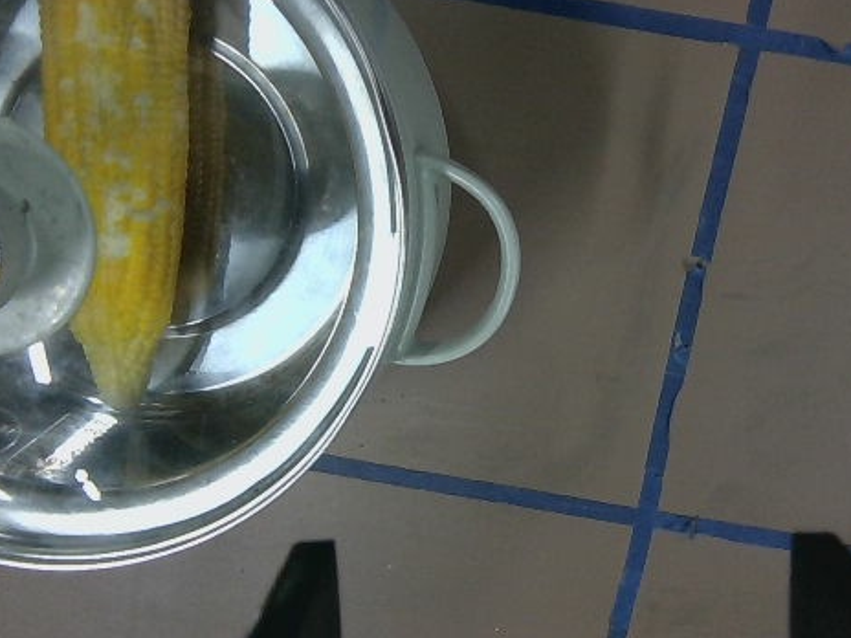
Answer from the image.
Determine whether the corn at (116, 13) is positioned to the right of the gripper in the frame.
No
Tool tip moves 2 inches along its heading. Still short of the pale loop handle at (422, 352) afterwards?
Yes
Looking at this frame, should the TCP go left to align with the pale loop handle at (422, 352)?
Yes
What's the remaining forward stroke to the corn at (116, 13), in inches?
~5.9 inches
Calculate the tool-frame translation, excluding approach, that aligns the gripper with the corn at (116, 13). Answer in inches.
Left by 5.8 inches and up by 5.1 inches
